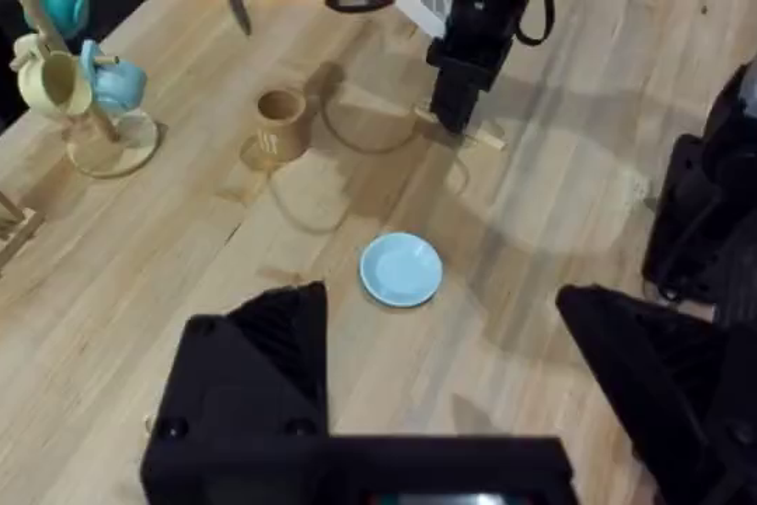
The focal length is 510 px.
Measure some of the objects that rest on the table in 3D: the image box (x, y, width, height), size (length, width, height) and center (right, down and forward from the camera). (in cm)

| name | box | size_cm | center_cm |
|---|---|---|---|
| brown cup | [257, 88, 51, 75] | [5.6, 5.3, 5.9] | [-10.3, -13.8, 55.2] |

